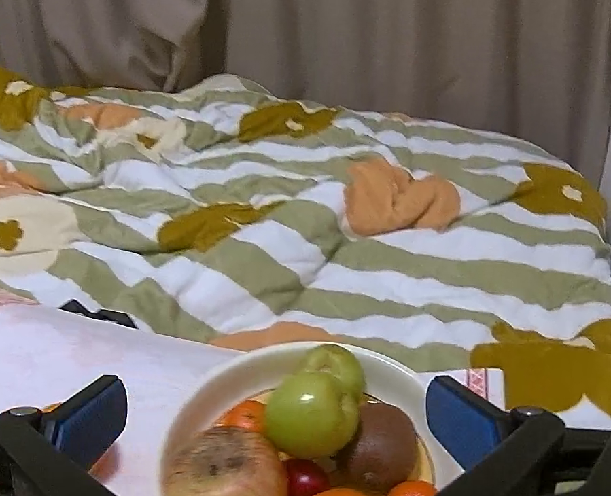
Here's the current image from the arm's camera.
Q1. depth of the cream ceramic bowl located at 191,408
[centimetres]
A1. 32.7 centimetres

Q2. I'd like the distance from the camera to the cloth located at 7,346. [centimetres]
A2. 40.0 centimetres

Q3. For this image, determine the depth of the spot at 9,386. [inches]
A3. 14.3 inches

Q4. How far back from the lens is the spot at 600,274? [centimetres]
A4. 73.7 centimetres

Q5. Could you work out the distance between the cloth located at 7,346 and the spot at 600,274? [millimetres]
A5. 834 millimetres

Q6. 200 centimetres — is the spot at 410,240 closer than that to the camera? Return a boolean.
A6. true

